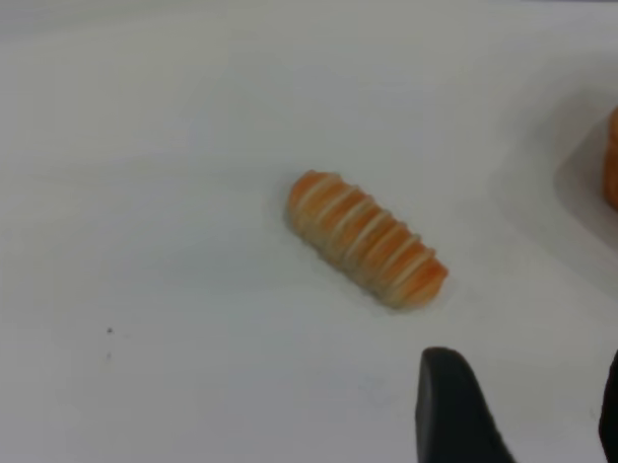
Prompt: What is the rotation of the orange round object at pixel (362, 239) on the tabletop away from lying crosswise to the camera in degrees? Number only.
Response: 44

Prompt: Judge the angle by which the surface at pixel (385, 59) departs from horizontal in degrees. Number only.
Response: 0

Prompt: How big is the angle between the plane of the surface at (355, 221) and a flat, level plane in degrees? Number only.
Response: 6

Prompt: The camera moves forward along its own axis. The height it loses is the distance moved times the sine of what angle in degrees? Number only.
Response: 61

